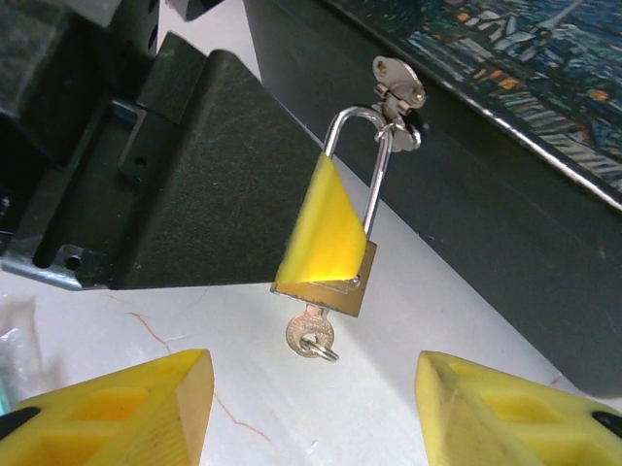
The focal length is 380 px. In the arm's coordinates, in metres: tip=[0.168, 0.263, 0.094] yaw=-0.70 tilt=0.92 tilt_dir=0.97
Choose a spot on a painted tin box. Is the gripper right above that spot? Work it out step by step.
Painted tin box: at (505, 40)
Where the gripper would land: (336, 390)
Gap right in the image ≈ 0.054 m
Gap up in the image ≈ 0.082 m
Image right, in the arm's axes = (cos(yaw), sin(yaw)) = (cos(-0.70), sin(-0.70)) = (0.765, -0.644)
Image up, in the arm's axes = (-sin(yaw), cos(yaw)) = (0.644, 0.765)
Move = gap right × image right + gap up × image up = 0.054 × (0.765, -0.644) + 0.082 × (0.644, 0.765) = (0.094, 0.028) m
Goal = tip + move = (0.168, 0.263) + (0.094, 0.028) = (0.262, 0.291) m
Length of the move = √(0.094² + 0.028²) = 0.098 m
Lined up (within 0.02 m)? 0.098 ≥ 0.02, so no
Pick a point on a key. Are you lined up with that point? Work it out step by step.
Key: at (311, 333)
Where the gripper would land: (336, 390)
Gap right in the image ≈ -0.003 m
Gap up in the image ≈ 0.013 m
Image right, in the arm's axes = (cos(yaw), sin(yaw)) = (cos(-0.70), sin(-0.70)) = (0.765, -0.644)
Image up, in the arm's axes = (-sin(yaw), cos(yaw)) = (0.644, 0.765)
Move = gap right × image right + gap up × image up = -0.003 × (0.765, -0.644) + 0.013 × (0.644, 0.765) = (0.006, 0.012) m
Goal = tip + move = (0.168, 0.263) + (0.006, 0.012) = (0.174, 0.275) m
Length of the move = √(0.006² + 0.012²) = 0.013 m
Lined up (within 0.02 m)? 0.013 < 0.02, so yes
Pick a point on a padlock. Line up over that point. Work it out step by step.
Padlock: at (352, 283)
Where the gripper would land: (336, 390)
Gap right in the image ≈ 0.010 m
Gap up in the image ≈ 0.029 m
Image right, in the arm's axes = (cos(yaw), sin(yaw)) = (cos(-0.70), sin(-0.70)) = (0.765, -0.644)
Image up, in the arm's axes = (-sin(yaw), cos(yaw)) = (0.644, 0.765)
Move = gap right × image right + gap up × image up = 0.010 × (0.765, -0.644) + 0.029 × (0.644, 0.765) = (0.026, 0.016) m
Goal = tip + move = (0.168, 0.263) + (0.026, 0.016) = (0.194, 0.279) m
Length of the move = √(0.026² + 0.016²) = 0.031 m
Already lined up (within 0.02 m)? 0.031 ≥ 0.02, so no
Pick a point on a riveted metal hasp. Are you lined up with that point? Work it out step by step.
Riveted metal hasp: at (397, 82)
Where the gripper would land: (336, 390)
Gap right in the image ≈ 0.026 m
Gap up in the image ≈ 0.075 m
Image right, in the arm's axes = (cos(yaw), sin(yaw)) = (cos(-0.70), sin(-0.70)) = (0.765, -0.644)
Image up, in the arm's axes = (-sin(yaw), cos(yaw)) = (0.644, 0.765)
Move = gap right × image right + gap up × image up = 0.026 × (0.765, -0.644) + 0.075 × (0.644, 0.765) = (0.068, 0.041) m
Goal = tip + move = (0.168, 0.263) + (0.068, 0.041) = (0.236, 0.304) m
Length of the move = √(0.068² + 0.041²) = 0.079 m
Lined up (within 0.02 m)? 0.079 ≥ 0.02, so no
